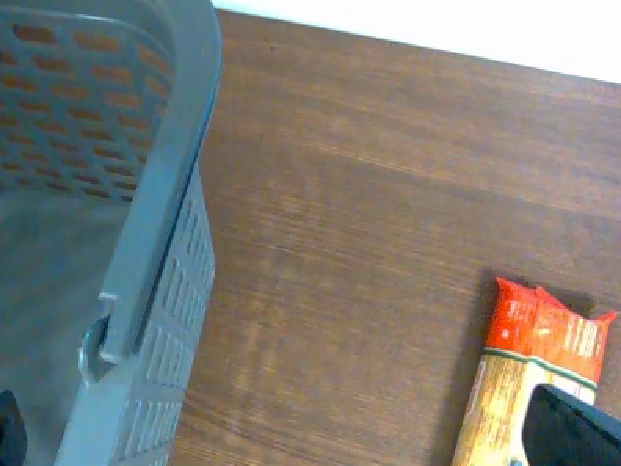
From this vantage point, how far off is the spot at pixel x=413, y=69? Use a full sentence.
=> From the viewpoint of this photo, the spot at pixel x=413, y=69 is 536 mm away.
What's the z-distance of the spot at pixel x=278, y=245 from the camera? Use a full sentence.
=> The depth of the spot at pixel x=278, y=245 is 470 mm.
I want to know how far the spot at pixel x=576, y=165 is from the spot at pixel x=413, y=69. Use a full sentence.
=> The 3D distance between the spot at pixel x=576, y=165 and the spot at pixel x=413, y=69 comes to 183 mm.
